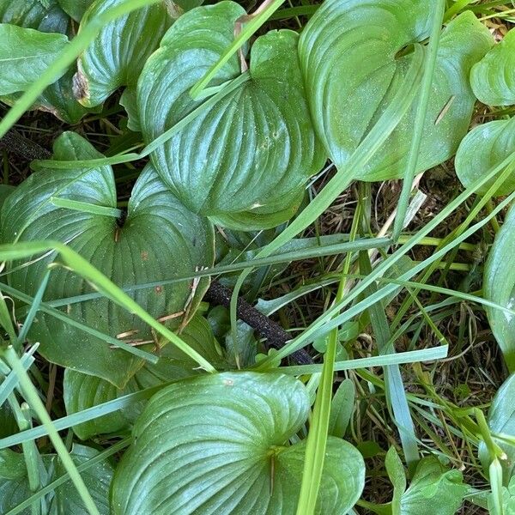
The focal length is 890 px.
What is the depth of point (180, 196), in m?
0.337
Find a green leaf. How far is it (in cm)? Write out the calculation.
Pixel: (228, 451)
Edge pixels: (125, 453), (355, 450)
Apparent size = sqrt((355 - 125)^2 + (453 - 450)^2) = 230 px
Real size ≈ 8.0 cm
Depth = focal length * real size / apparent size = 890 * 8.0 / 230 = 31.0 cm
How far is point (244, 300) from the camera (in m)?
0.385
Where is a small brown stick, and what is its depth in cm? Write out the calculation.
Pixel: (256, 320)
Edge pixels: (209, 286), (312, 362)
Apparent size = sqrt((312 - 209)^2 + (362 - 286)^2) = 128 px
Real size ≈ 5.4 cm
Depth = focal length * real size / apparent size = 890 * 5.4 / 128 = 37.5 cm
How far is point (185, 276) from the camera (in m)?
0.334
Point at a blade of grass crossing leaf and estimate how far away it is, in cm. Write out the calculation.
Pixel: (323, 408)
Edge pixels: (305, 513), (359, 204)
Apparent size = sqrt((359 - 305)^2 + (513 - 204)^2) = 314 px
Real size ≈ 10.5 cm
Depth = focal length * real size / apparent size = 890 * 10.5 / 314 = 29.8 cm
